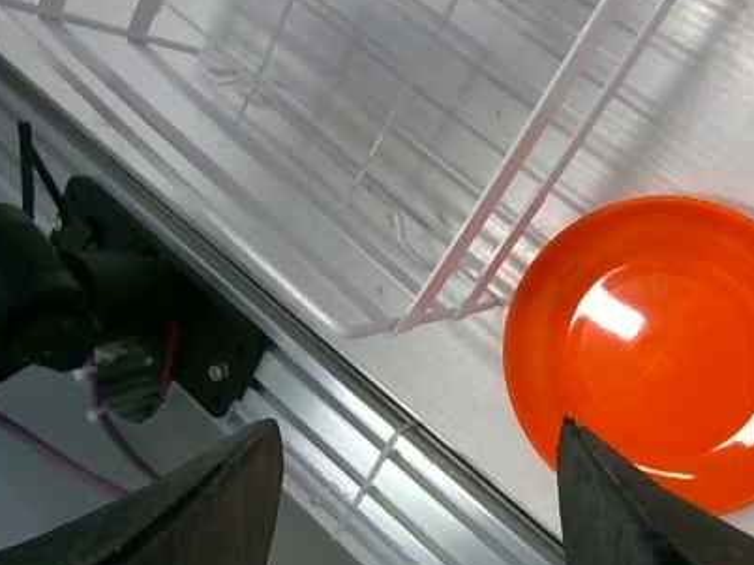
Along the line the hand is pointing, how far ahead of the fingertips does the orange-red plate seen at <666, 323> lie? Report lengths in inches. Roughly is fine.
Something like 6 in.
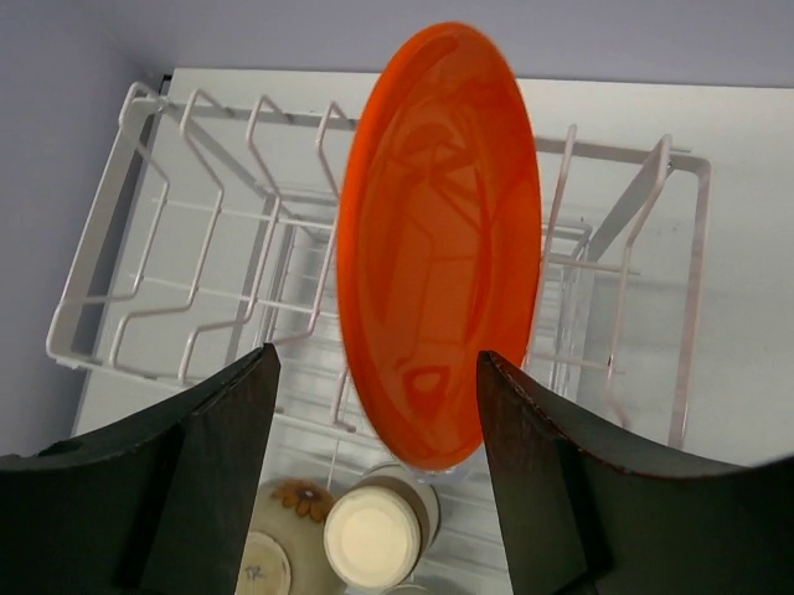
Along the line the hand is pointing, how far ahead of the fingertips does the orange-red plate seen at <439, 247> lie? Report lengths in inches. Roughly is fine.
Something like 2 in.
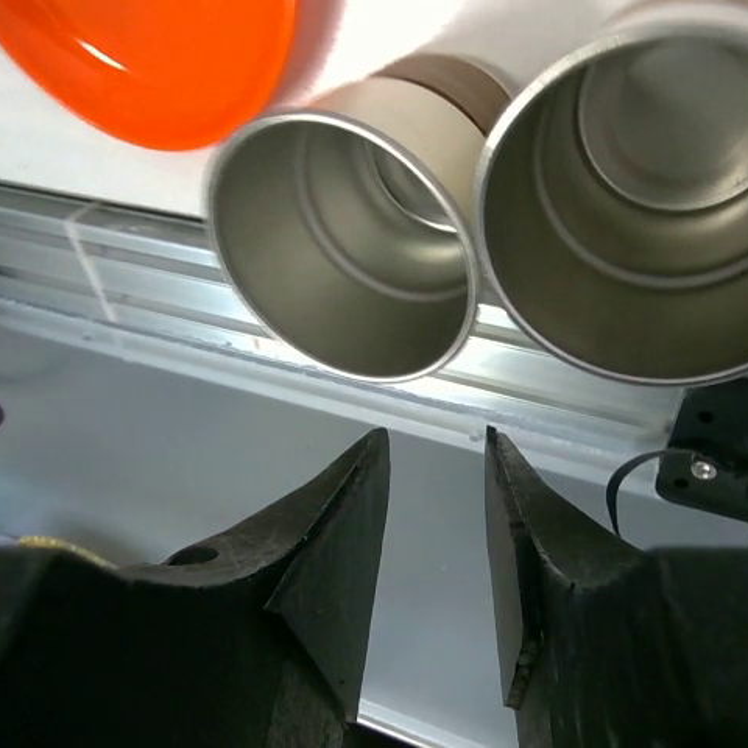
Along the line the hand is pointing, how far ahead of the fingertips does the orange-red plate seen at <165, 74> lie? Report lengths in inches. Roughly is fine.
Something like 6 in.
